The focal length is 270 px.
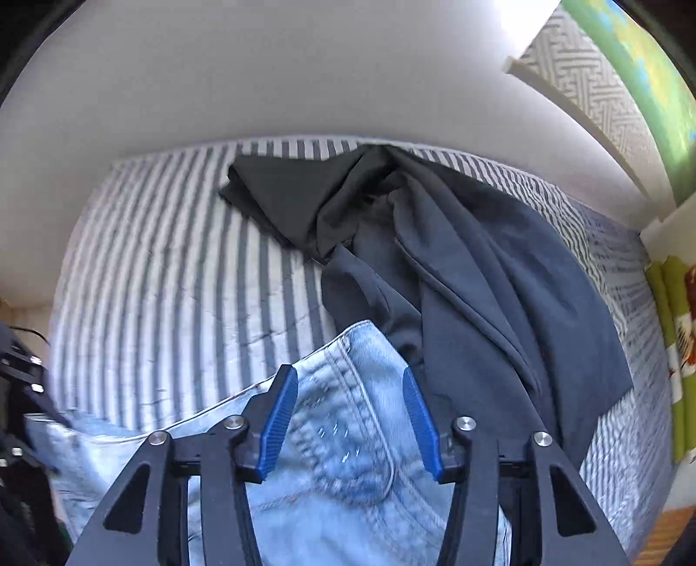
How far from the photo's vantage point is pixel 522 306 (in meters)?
0.167

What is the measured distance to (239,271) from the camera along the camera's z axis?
249mm

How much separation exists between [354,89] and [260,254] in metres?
0.245

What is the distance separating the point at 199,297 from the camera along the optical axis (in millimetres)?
230

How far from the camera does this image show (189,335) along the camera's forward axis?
214 millimetres

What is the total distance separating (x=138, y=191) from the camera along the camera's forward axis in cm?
26.3

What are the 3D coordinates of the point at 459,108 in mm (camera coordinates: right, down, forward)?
(168, -289, 303)

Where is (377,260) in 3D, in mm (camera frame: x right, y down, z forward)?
(26, -36, 229)

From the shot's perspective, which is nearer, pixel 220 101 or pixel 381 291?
pixel 381 291

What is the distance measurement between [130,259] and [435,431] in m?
0.321

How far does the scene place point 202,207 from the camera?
0.271 m

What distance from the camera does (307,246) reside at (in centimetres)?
25.2

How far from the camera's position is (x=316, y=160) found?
0.943 feet

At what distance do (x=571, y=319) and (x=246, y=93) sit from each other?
0.407 m

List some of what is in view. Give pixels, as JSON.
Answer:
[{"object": "white wall", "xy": [305, 65]}]

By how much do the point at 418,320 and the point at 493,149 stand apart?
424 mm

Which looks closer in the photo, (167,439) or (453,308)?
(167,439)

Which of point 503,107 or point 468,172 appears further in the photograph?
point 468,172
